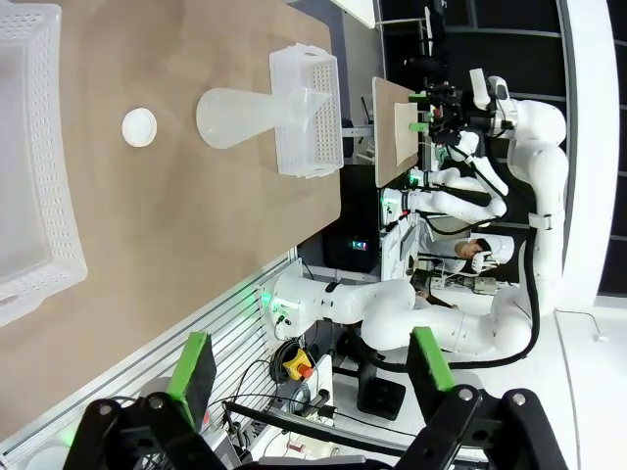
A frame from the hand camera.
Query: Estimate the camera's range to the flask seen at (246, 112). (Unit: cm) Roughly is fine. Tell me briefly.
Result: The flask seen at (246, 112) lies at roughly 50cm from the camera.
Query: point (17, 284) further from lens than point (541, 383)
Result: no
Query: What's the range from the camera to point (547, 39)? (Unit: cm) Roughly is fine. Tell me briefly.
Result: Looking through the camera, point (547, 39) is about 342cm away.
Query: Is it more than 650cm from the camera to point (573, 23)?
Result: no
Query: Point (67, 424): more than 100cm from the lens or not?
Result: no
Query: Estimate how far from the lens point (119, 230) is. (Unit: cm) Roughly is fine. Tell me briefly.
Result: In camera coordinates, point (119, 230) has a depth of 42cm.
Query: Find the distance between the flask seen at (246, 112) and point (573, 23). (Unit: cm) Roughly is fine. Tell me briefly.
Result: From the flask seen at (246, 112) to point (573, 23) it is 496cm.
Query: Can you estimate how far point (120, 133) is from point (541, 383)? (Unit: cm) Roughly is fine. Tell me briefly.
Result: Straight-line distance, point (541, 383) to point (120, 133): 385cm.
